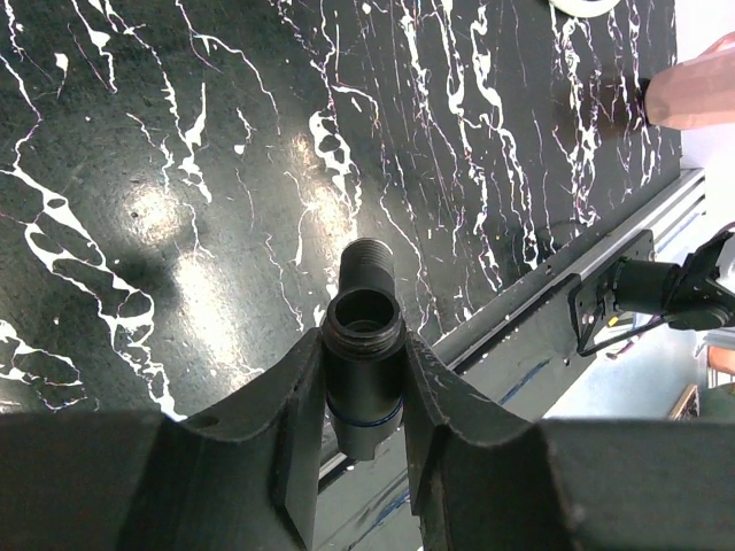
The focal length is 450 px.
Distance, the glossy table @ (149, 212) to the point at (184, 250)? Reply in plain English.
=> It's about 1.1in.
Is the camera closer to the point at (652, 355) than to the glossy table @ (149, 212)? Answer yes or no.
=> no
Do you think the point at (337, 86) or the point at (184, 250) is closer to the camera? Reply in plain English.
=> The point at (184, 250).
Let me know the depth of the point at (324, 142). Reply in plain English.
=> I'd say 11.6in.
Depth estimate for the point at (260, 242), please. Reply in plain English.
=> 10.9in or so.
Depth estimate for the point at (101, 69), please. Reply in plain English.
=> Its depth is about 8.5in.
